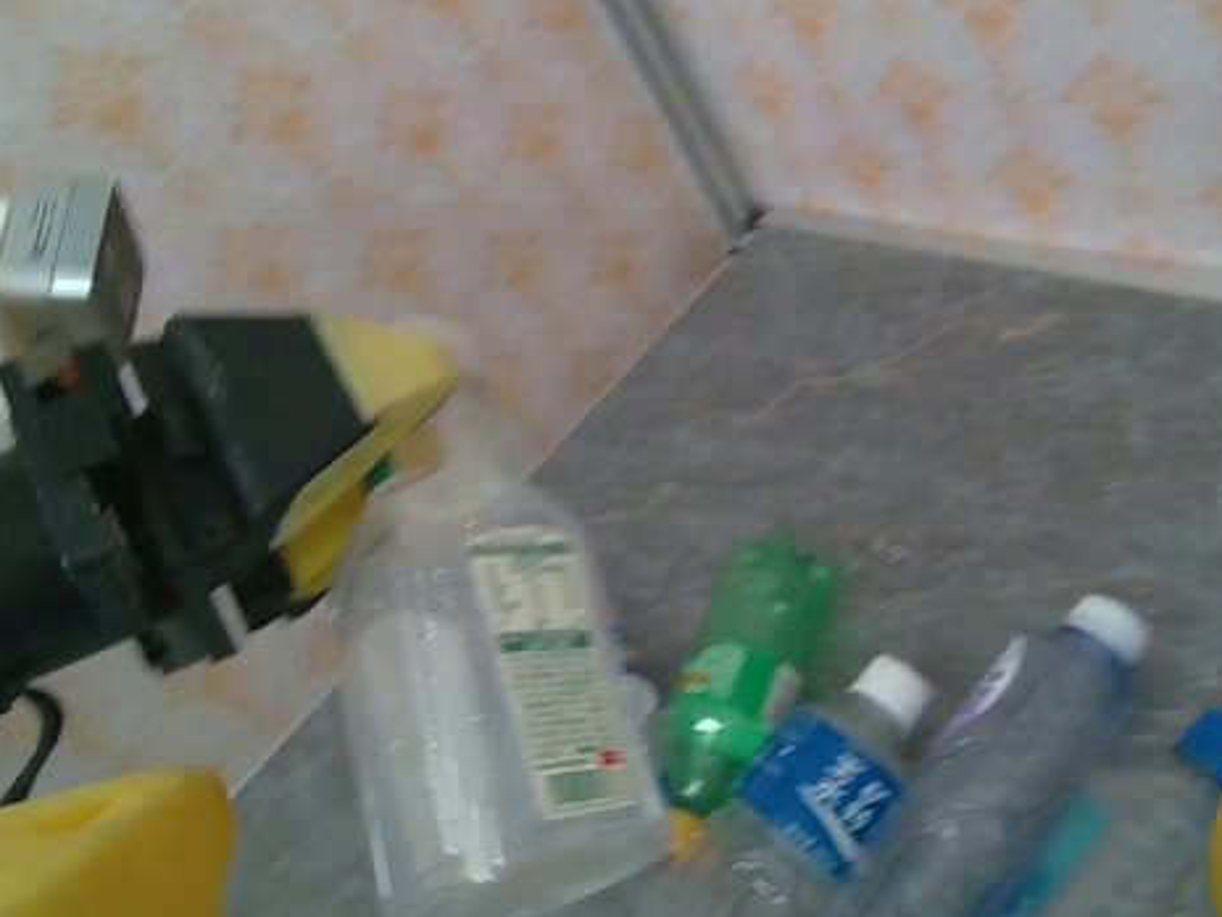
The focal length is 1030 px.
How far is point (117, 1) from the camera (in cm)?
56.3
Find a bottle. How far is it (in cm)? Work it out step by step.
Pixel: (488, 731)
Endpoints: (444, 459), (532, 914)
Size in pixels = √((532 − 444)² + (914 − 459)²) = 463 px
Physical size ≈ 11.4 cm
Depth = focal length × physical size ÷ size in pixels = 1030 × 11.4 ÷ 463 = 25.4 cm
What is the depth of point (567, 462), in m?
0.729
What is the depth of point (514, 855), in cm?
22.4
